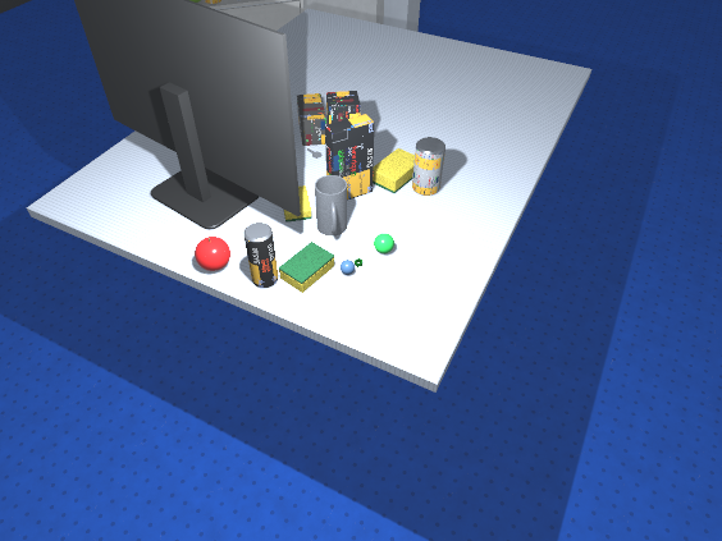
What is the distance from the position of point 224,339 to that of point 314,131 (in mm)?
869

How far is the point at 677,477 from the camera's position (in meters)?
1.676

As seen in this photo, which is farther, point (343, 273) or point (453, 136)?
point (453, 136)

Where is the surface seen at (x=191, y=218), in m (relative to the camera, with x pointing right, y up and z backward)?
(-0.378, 0.117, -1.273)

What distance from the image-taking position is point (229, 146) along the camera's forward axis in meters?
1.157

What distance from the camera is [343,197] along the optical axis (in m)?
1.193

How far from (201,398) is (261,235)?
961mm

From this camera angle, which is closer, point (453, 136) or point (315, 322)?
point (315, 322)

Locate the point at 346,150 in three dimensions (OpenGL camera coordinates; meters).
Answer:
(-0.032, 0.258, -1.236)

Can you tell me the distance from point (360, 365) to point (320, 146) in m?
0.777

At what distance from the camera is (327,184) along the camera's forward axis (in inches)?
48.40

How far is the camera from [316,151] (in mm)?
1471

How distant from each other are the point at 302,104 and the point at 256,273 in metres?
0.577

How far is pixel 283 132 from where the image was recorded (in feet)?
3.365

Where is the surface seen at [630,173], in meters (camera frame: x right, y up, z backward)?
(1.229, 0.445, -2.671)

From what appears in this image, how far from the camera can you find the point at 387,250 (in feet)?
3.913

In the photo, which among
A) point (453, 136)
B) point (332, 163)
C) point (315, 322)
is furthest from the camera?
point (453, 136)

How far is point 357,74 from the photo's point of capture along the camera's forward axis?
68.96 inches

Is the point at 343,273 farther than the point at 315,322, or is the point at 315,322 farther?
the point at 343,273

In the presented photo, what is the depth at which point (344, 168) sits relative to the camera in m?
1.268

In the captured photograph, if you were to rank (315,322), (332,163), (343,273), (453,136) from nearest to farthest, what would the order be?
(315,322) < (343,273) < (332,163) < (453,136)

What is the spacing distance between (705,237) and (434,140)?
1.646m

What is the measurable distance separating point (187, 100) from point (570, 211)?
182.4 cm
